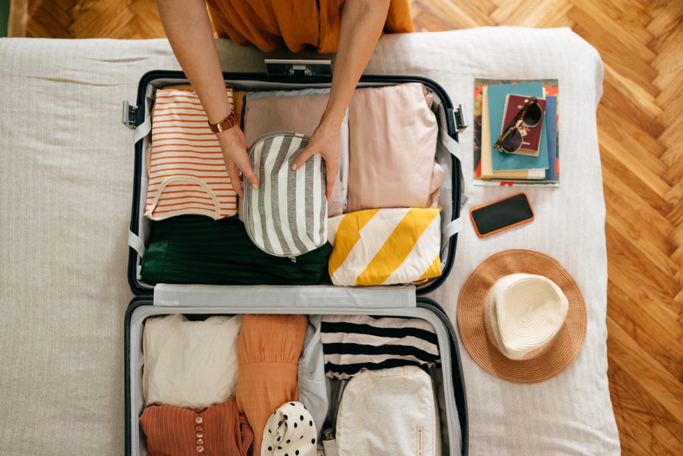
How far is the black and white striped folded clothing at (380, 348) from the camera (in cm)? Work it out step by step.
Edges: (322, 349), (439, 349)
True size across the line of sight ≈ 30.6 cm
Size in pixels = 439 − 322 = 117 px
Focal length ≈ 420 px
Depth = focal length × true size / size in pixels = 420 × 30.6 / 117 = 109.8 cm
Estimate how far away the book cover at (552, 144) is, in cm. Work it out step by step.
Edges: (551, 95), (551, 182)
True size across the line of sight ≈ 24.7 cm
Size in pixels = 182 − 95 = 87 px
Depth = focal length × true size / size in pixels = 420 × 24.7 / 87 = 119.2 cm
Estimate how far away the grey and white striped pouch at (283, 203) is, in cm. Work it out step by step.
Edges: (283, 132), (283, 257)
True size across the line of sight ≈ 28.8 cm
Size in pixels = 257 − 132 = 125 px
Depth = focal length × true size / size in pixels = 420 × 28.8 / 125 = 96.8 cm
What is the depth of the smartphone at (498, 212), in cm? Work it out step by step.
Edges: (472, 225), (531, 204)
True size across the line of sight ≈ 17.7 cm
Size in pixels = √((531 − 472)² + (225 − 204)²) = 63 px
Depth = focal length × true size / size in pixels = 420 × 17.7 / 63 = 118.0 cm
